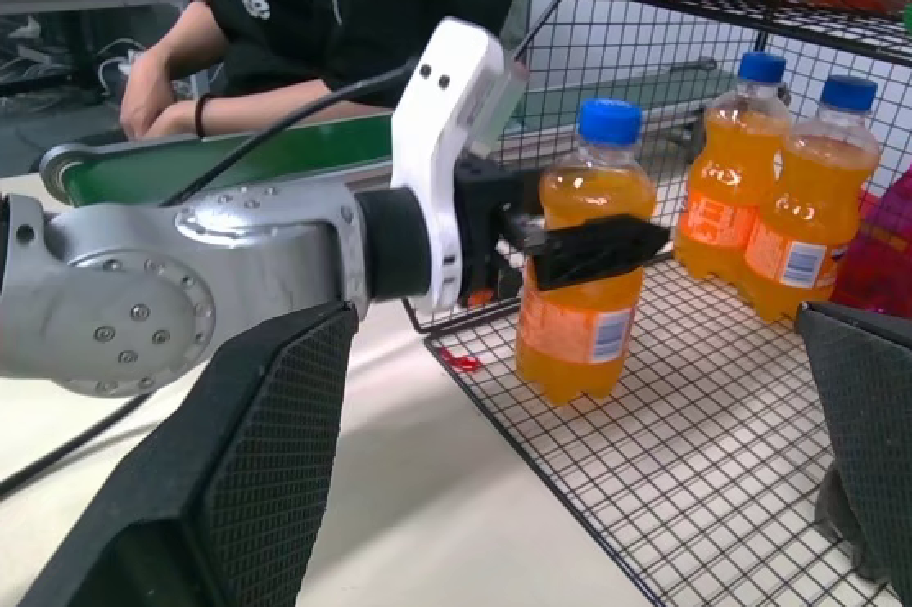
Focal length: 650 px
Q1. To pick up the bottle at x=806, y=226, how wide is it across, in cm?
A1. approximately 5.4 centimeters

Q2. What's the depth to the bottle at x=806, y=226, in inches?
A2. approximately 15.6 inches

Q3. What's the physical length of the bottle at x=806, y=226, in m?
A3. approximately 0.158 meters

